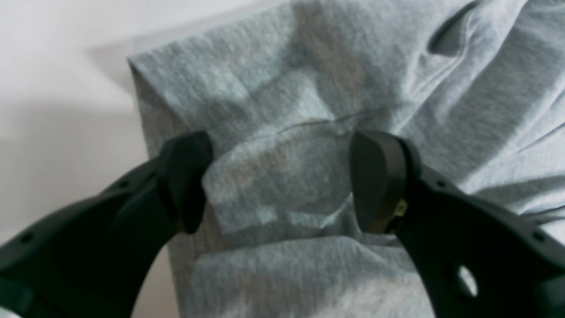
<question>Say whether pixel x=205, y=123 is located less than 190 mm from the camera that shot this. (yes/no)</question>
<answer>yes</answer>
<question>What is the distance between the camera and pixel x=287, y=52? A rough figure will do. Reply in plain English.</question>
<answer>Pixel x=287, y=52 lies at roughly 106 mm from the camera.</answer>
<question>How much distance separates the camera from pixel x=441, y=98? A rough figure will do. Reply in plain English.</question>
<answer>The estimated depth of pixel x=441, y=98 from the camera is 116 mm.</answer>
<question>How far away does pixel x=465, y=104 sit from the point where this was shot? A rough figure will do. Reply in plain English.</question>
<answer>Pixel x=465, y=104 lies at roughly 116 mm from the camera.</answer>
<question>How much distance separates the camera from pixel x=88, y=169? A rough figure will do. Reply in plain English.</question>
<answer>The distance between the lens and pixel x=88, y=169 is 96 mm.</answer>
